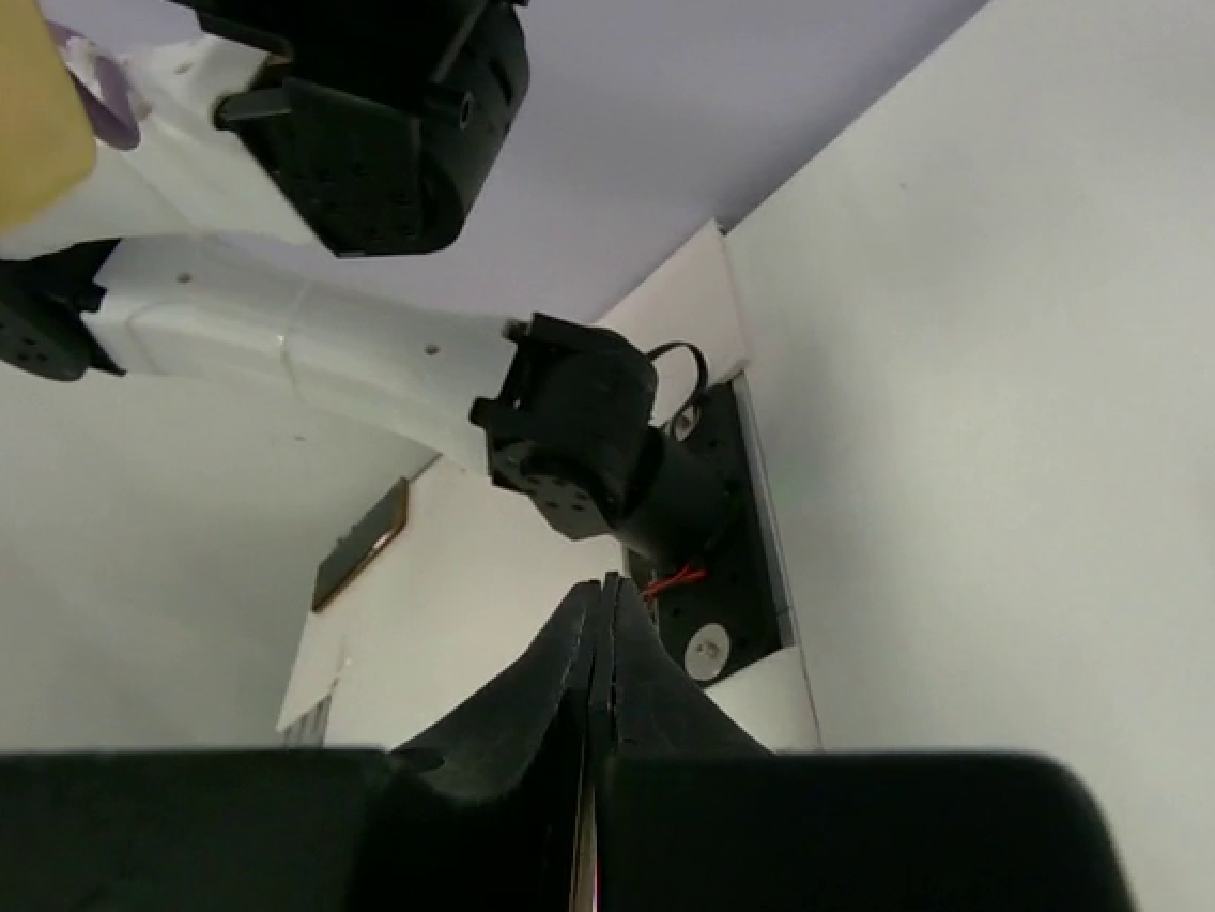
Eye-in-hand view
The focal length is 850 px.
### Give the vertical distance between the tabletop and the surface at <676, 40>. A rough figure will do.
0.12 m.

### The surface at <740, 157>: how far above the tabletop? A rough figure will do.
0.02 m.

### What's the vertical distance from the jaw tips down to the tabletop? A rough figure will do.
0.20 m.

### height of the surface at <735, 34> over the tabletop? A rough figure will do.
0.09 m.

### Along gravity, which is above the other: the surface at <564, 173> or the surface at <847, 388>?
The surface at <564, 173>.

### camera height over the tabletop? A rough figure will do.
0.28 m.

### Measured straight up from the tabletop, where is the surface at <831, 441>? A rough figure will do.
0.00 m.

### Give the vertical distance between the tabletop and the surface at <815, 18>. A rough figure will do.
0.06 m.

